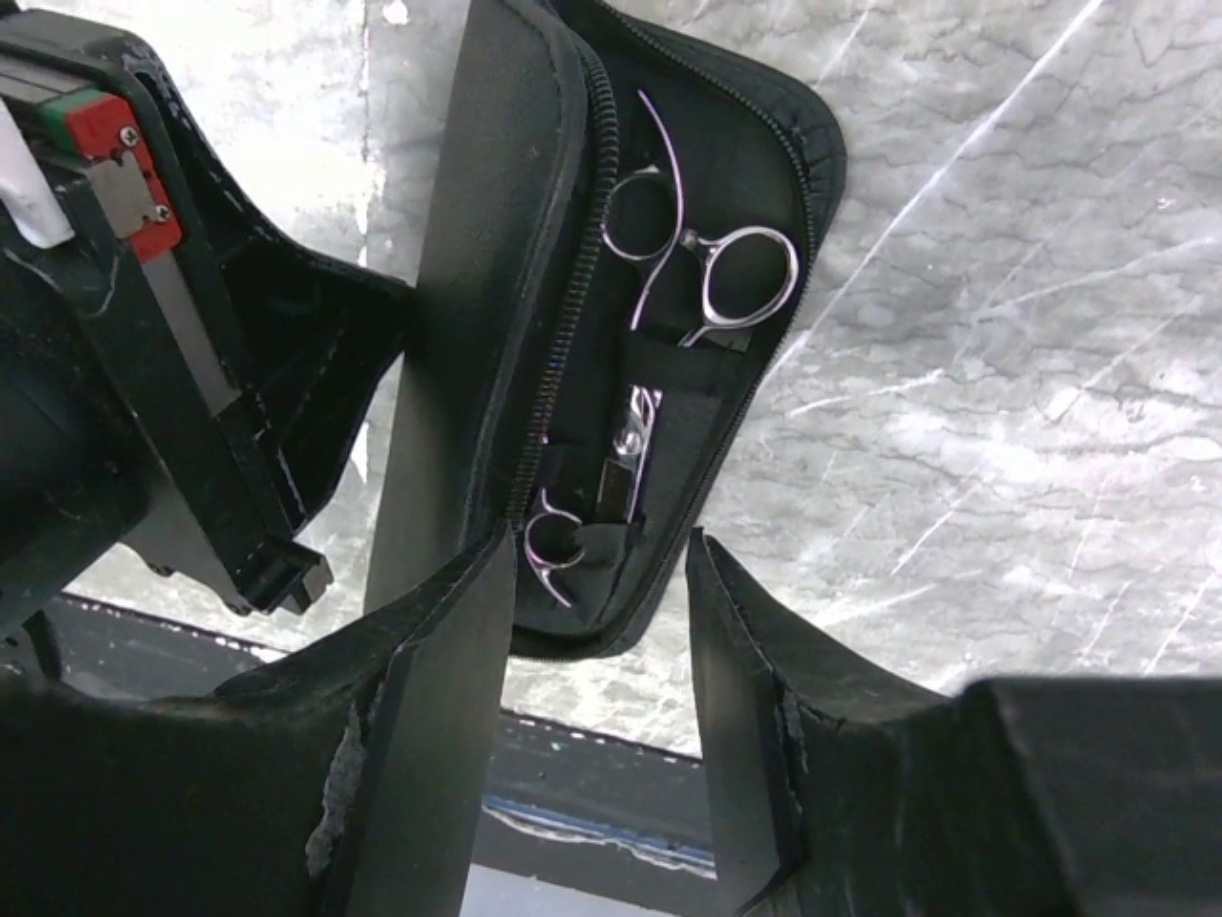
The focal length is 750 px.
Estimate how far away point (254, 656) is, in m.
0.333
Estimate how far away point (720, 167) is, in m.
0.194
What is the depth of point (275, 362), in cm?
16.0
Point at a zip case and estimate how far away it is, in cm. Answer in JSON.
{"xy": [638, 191], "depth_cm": 19.9}
